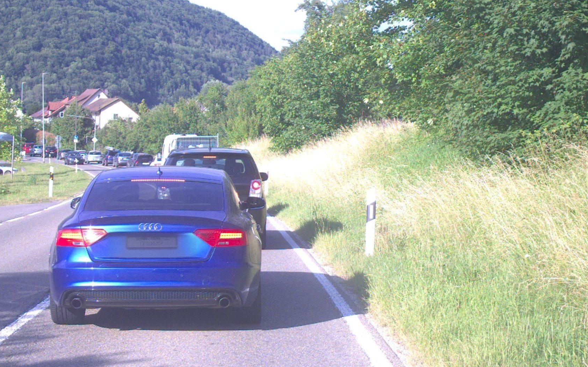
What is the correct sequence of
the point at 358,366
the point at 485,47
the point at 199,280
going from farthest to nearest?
the point at 485,47
the point at 199,280
the point at 358,366

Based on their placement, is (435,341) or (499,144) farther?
(499,144)

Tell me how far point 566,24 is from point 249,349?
49.3 feet

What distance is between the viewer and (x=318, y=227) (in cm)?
2245

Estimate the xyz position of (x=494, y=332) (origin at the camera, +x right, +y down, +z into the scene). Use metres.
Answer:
(1.41, 1.04, 8.50)

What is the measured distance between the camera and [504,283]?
11100 mm

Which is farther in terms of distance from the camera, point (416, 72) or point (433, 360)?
point (416, 72)

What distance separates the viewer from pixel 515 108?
78.9ft

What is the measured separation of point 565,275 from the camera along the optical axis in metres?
10.7

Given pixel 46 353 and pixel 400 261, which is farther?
pixel 400 261

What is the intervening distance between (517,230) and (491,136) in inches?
455

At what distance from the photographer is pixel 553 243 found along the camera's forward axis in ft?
42.9

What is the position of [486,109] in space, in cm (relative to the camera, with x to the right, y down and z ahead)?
(439, -167, 2745)

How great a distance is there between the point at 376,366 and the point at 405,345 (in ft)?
3.53

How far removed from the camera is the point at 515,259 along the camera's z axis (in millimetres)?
13717

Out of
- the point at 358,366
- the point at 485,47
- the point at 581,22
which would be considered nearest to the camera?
the point at 358,366

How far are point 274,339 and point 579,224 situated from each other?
467 cm

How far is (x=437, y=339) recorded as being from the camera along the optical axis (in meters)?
9.01

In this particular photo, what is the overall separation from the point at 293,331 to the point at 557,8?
1379 cm

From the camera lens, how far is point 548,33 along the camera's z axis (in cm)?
2350

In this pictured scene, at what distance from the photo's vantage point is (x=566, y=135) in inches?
913

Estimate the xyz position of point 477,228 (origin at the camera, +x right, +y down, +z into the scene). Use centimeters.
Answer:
(261, 63, 1713)

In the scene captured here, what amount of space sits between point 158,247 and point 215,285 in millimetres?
584
